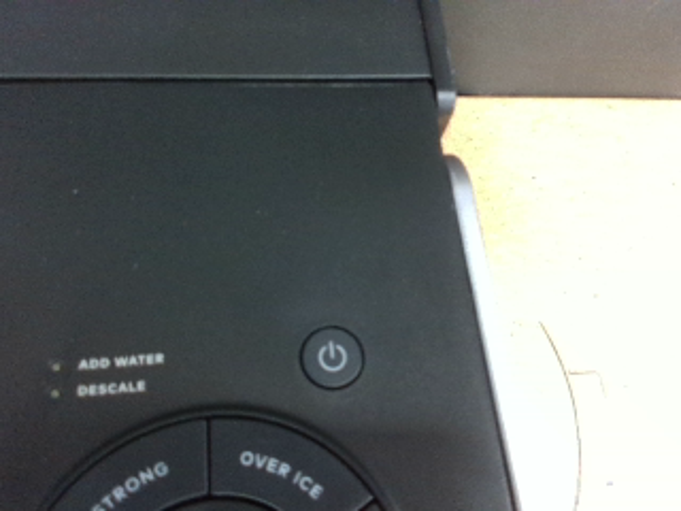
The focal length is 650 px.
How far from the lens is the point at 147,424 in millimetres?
115

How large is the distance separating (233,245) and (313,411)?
0.04 metres

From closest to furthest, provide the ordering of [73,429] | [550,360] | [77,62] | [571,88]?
[73,429], [77,62], [550,360], [571,88]

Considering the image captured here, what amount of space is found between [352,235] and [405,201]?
0.01 m

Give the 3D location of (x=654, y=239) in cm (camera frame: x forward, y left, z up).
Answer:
(50.5, -23.3, 1.2)

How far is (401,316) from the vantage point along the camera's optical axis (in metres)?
0.13

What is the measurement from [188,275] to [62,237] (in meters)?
0.03

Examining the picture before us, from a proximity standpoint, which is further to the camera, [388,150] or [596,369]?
[596,369]

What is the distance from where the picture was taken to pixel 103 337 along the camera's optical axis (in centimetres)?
12.0

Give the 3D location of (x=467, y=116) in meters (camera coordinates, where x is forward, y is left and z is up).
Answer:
(0.524, -0.093, 0.111)

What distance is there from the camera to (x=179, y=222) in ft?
0.43

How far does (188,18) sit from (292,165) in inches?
1.71

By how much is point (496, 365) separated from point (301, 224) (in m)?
0.05

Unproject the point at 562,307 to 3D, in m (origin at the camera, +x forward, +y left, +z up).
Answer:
(0.473, -0.153, -0.038)

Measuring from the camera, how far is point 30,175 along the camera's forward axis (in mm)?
130

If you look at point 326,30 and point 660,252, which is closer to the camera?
point 326,30

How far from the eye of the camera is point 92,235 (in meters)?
0.13

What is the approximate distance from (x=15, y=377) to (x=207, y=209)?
0.05 metres

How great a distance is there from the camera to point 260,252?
13.1cm

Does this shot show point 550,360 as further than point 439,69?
Yes

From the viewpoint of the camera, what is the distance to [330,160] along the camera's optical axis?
0.462 ft

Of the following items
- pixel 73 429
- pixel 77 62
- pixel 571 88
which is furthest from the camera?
pixel 571 88

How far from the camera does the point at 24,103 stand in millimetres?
135
